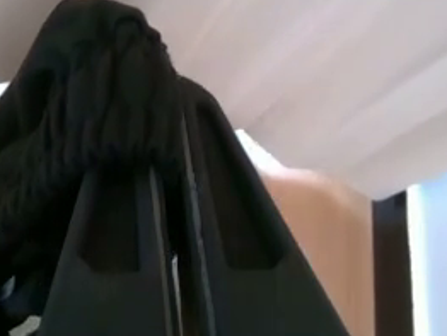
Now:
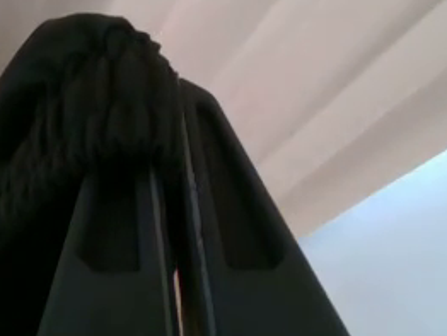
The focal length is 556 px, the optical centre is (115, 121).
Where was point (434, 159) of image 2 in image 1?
out of view
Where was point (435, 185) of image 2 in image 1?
out of view
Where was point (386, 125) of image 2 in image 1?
out of view
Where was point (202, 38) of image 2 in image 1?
out of view
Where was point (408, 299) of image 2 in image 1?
out of view
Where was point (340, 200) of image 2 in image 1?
out of view
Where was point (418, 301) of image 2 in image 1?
out of view
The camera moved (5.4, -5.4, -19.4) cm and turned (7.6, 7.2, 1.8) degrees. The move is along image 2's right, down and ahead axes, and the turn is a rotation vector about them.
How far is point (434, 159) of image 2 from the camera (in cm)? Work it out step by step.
Match in image 1: out of view, so can't triangulate
Estimated depth ≈ 94.1 cm
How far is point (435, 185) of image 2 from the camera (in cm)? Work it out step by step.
Match in image 1: out of view, so can't triangulate
Estimated depth ≈ 92.0 cm
